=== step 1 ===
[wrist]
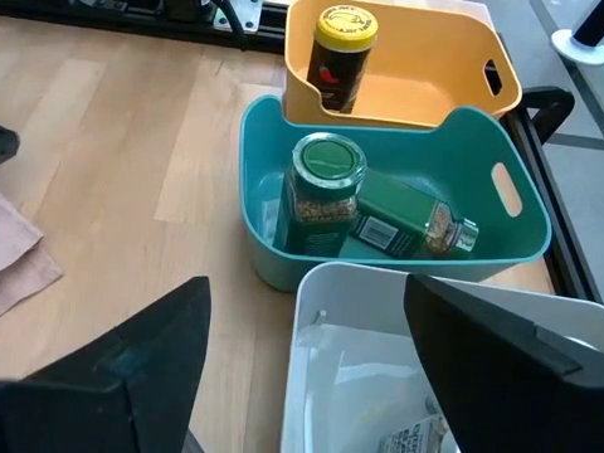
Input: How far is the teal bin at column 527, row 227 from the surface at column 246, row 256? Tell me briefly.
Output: About 8.1 inches.
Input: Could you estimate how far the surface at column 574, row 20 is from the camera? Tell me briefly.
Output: 98.4 inches from the camera.
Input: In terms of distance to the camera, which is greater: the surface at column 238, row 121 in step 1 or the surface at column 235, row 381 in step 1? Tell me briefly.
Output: The surface at column 238, row 121 in step 1, I'd say.
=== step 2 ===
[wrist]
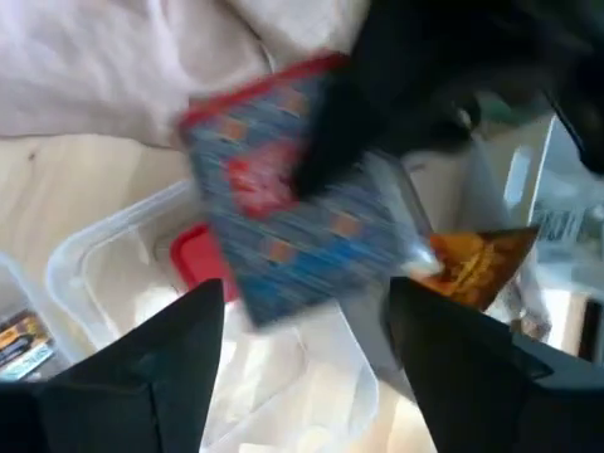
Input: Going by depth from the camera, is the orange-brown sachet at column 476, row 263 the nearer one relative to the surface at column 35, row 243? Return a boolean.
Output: false
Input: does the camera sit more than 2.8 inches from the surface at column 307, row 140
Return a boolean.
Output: true
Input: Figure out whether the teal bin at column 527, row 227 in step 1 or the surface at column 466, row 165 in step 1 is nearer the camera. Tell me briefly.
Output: The teal bin at column 527, row 227 in step 1, by the look of it.
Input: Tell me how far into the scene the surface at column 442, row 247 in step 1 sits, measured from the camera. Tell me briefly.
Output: 12.2 inches, roughly.
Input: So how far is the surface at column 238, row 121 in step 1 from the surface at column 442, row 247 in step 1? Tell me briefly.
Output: Straight line: 9.0 inches.
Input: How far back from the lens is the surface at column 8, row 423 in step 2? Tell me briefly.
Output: That's 1.3 inches.
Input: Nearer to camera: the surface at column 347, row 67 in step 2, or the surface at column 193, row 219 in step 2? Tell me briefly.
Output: That's the surface at column 347, row 67 in step 2.
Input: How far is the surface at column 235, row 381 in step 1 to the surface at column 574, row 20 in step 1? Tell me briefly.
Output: Estimated: 120.5 inches.
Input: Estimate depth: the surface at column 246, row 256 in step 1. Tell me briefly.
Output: 12.7 inches from the camera.
